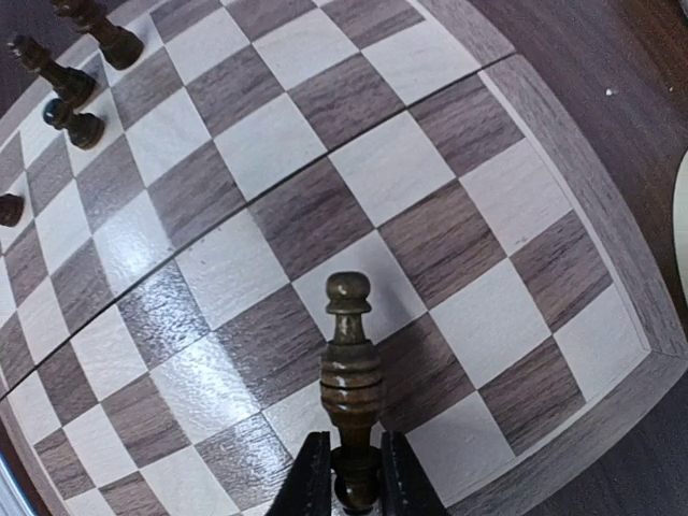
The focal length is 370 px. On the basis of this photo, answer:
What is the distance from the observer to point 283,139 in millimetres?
115

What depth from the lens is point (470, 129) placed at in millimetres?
112

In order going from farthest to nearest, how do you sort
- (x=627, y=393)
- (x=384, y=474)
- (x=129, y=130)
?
(x=129, y=130), (x=627, y=393), (x=384, y=474)

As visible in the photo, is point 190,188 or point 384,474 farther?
point 190,188

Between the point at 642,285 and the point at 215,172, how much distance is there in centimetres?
15.7

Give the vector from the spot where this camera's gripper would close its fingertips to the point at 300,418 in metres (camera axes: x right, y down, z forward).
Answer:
(-0.017, -0.003, 0.013)

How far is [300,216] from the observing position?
0.112 metres

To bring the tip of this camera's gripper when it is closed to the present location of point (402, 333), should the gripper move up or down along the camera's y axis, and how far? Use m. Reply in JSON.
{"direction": "up", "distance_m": 0.031}

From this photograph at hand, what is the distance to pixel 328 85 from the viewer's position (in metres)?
0.117

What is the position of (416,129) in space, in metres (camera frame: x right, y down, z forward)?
(0.022, -0.041, 0.113)

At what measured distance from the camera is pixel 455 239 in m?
0.108

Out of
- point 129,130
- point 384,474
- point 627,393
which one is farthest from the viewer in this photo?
point 129,130

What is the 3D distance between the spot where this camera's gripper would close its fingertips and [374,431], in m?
0.013

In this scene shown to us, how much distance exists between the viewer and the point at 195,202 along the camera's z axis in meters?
0.115

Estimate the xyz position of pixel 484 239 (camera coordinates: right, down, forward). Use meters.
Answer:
(0.042, -0.005, 0.108)

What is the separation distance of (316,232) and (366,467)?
6.8 cm

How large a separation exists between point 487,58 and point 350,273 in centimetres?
9.6

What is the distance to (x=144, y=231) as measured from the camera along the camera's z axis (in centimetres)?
11.5

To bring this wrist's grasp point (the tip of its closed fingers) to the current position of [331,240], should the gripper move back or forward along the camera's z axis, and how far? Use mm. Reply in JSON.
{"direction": "forward", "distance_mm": 18}

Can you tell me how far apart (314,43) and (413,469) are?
138 mm

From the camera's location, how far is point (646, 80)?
0.135m

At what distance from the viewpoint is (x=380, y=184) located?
11.1 cm

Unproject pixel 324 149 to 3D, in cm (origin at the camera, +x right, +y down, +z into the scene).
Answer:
(-0.8, -3.4, 11.4)

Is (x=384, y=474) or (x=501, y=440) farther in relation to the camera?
(x=501, y=440)

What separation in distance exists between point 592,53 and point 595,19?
0.095ft

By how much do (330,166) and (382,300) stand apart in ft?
0.147

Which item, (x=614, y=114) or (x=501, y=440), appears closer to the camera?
(x=501, y=440)
